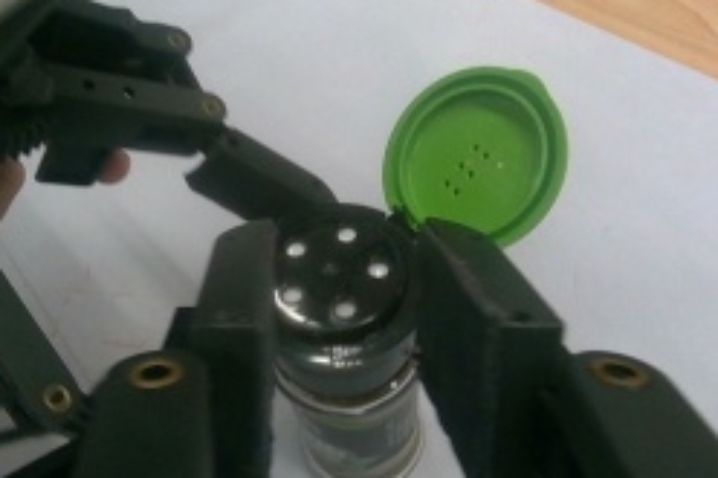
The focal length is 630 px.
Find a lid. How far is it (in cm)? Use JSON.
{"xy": [473, 169], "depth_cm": 13.4}
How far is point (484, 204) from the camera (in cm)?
13.2
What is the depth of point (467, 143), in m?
0.14
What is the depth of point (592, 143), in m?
0.28
